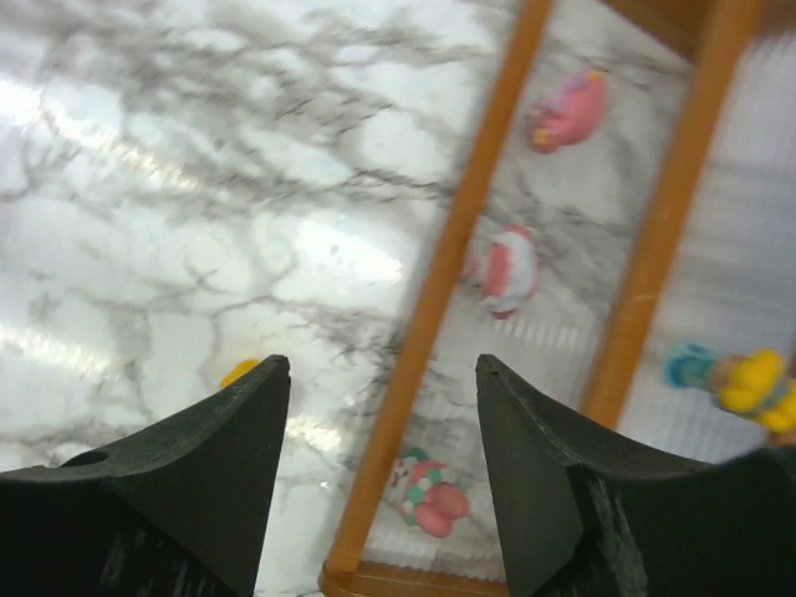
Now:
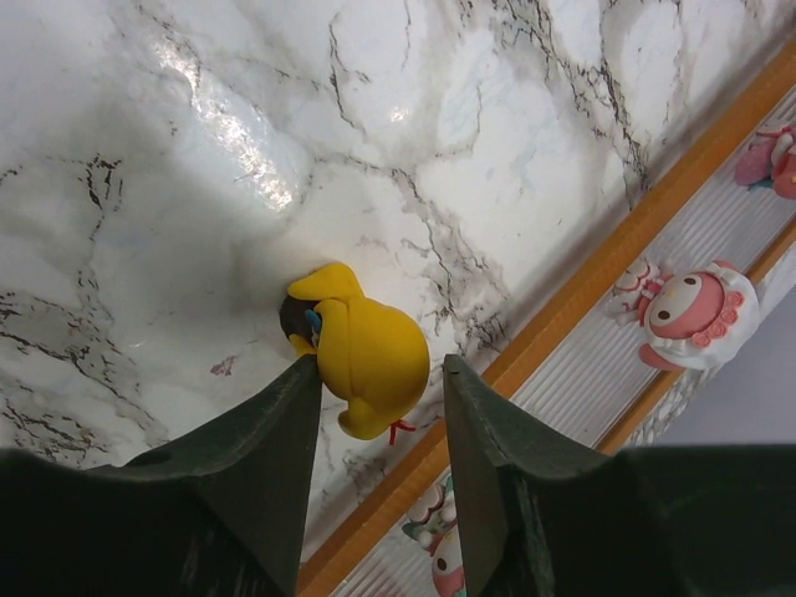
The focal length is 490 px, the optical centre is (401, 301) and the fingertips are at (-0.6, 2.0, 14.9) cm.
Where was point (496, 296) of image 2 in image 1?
[385, 324]
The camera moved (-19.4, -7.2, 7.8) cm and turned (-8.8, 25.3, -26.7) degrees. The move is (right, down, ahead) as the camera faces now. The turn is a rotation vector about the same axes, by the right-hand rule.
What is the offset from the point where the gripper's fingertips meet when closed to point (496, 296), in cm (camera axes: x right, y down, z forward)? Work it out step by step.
In image 1: (385, 324)
Lens distortion: small
Without the rotation = (385, 324) rotated by (8.8, -25.3, 26.7) degrees = (166, 182)
Parallax in x = 166 - 496 = -330 px
Pixels from centre = 166 - 401 = -235 px
Depth = (focal length × move right - pixels from centre × move ahead) / parallax = (490 × (-19.4) - (-235) × 7.8) / (-330) = (-9506 - (-1833)) / (-330) = -7673 / (-330) = 23.3 cm
Right of the camera = (x - centre x) × depth / focal length = (496 - 401) × 23.3 / 490 = 4.5 cm
Down from the camera = (y - centre y) × depth / focal length = (296 - 301) × 23.3 / 490 = -0.2 cm
From the fingertips = (right, down, depth) - fingertips = (4.5, -0.2, 23.3) - (-0.6, 2.0, 14.9) = (5.1, -2.2, 8.4) cm
Is that point where the fingertips would close? no
